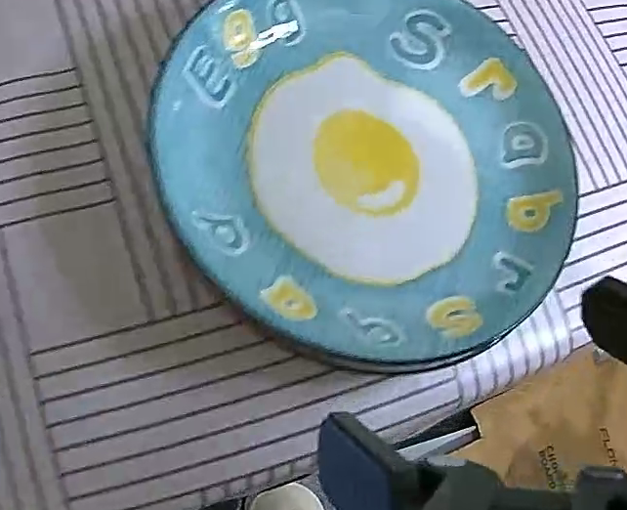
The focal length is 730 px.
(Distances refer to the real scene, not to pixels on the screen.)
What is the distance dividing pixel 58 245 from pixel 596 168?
0.923 ft

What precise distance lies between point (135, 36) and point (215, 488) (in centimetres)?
22.2

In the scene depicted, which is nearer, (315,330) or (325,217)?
(315,330)

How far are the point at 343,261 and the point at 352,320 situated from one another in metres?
0.032

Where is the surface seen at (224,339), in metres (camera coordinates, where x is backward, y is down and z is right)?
(-0.301, 0.035, -0.036)

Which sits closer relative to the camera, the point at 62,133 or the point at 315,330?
the point at 315,330

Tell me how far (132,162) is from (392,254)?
0.123 meters

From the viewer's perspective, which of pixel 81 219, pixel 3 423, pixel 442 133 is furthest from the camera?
pixel 442 133

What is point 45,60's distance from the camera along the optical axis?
1.106ft

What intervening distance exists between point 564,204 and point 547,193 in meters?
0.011

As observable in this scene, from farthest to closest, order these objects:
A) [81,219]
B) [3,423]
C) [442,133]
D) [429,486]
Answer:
1. [442,133]
2. [81,219]
3. [3,423]
4. [429,486]

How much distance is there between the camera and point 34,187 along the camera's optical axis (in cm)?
30.9

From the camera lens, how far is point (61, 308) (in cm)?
29.0

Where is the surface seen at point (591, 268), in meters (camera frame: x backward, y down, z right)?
(-0.357, 0.006, 0.142)

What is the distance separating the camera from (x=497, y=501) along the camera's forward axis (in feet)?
0.296

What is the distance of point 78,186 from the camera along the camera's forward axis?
0.314 meters

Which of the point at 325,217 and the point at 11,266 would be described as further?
the point at 325,217

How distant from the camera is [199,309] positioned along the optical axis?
0.998ft

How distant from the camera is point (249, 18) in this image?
33.3 cm

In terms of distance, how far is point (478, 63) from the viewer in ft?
1.176

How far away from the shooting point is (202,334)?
30.0cm

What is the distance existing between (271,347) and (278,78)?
128mm

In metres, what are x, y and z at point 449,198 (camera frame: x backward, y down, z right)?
(-0.345, -0.026, 0.065)
